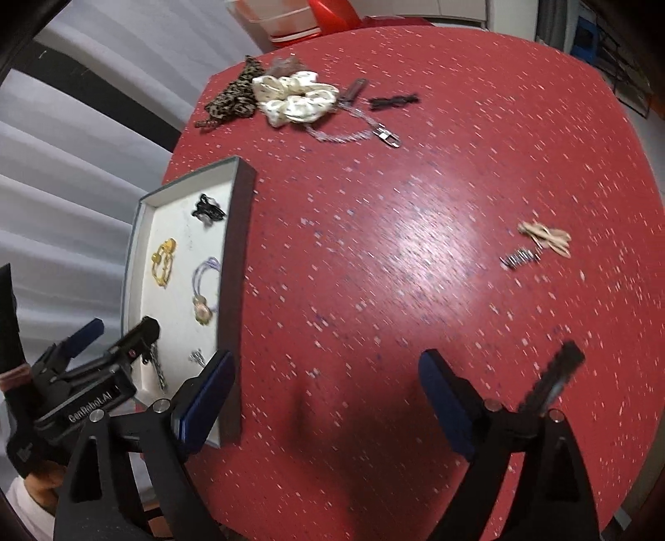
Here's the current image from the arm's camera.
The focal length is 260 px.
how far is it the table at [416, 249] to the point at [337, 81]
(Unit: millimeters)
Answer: 236 mm or so.
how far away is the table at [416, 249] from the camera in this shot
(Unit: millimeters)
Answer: Somewhere near 189 mm.
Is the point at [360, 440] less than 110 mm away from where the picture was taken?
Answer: no
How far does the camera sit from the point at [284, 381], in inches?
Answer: Around 8.3 in.
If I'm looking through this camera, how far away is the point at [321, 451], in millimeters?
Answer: 190 mm.
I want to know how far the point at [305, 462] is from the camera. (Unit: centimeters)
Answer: About 19.3 cm from the camera.
